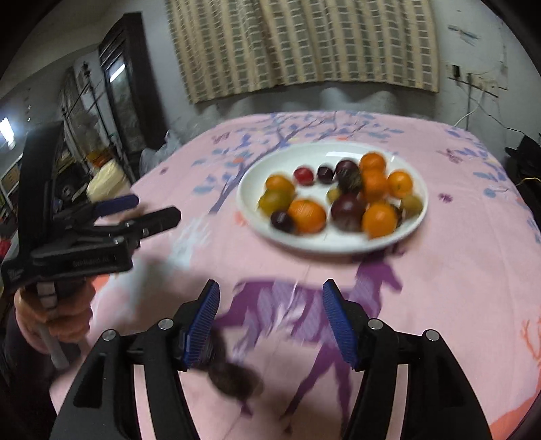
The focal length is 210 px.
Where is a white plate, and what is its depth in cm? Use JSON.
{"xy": [275, 164], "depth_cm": 33.6}
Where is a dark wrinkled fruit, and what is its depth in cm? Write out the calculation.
Position in the image: (346, 210)
Edges: (342, 230), (351, 193)
Span in the image = sqrt((351 - 342)^2 + (230 - 193)^2) = 38 px
Physical span: about 4.0 cm
Depth = focal length * physical span / span in the image = 210 * 4.0 / 38 = 22.1 cm
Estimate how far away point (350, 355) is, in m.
0.068
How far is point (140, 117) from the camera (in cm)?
118.0
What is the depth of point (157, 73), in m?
1.075
